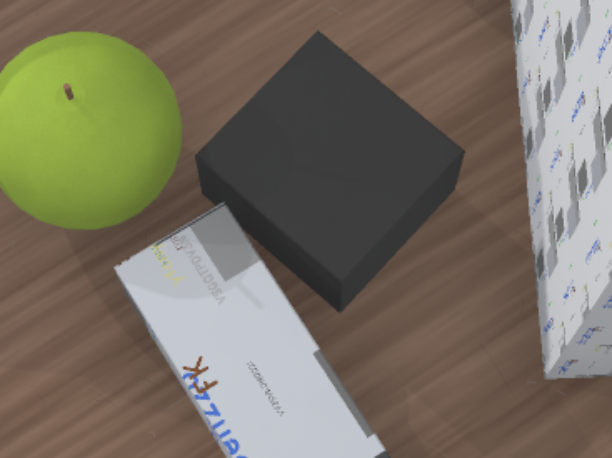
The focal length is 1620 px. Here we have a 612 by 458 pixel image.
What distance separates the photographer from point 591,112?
52.5cm

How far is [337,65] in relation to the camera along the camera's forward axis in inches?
24.95

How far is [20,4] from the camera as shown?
69.3 cm

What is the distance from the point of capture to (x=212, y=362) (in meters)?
0.61

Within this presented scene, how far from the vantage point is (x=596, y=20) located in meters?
0.51

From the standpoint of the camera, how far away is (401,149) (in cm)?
62.3
